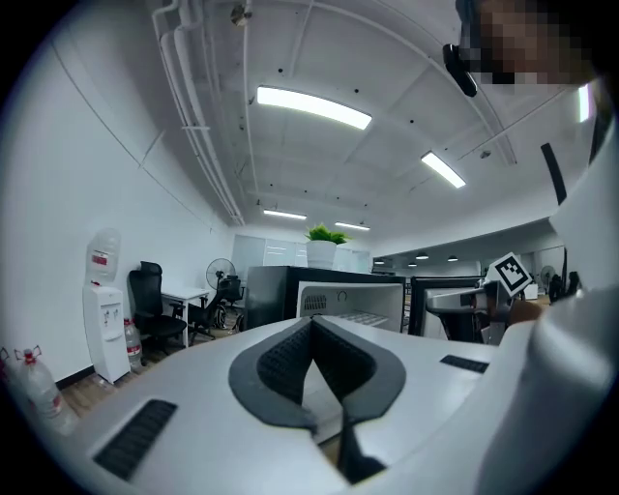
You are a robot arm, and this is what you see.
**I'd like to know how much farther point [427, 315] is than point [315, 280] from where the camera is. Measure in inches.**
Approx. 4.5 inches.

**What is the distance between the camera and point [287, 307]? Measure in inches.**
Approx. 8.1 inches.

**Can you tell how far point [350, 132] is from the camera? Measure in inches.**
Approx. 78.0 inches.

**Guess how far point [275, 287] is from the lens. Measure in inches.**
Approx. 9.4 inches.

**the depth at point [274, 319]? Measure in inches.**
Approx. 9.0 inches.

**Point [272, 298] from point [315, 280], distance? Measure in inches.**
Approx. 3.3 inches.

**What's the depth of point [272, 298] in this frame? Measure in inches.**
Approx. 9.6 inches.

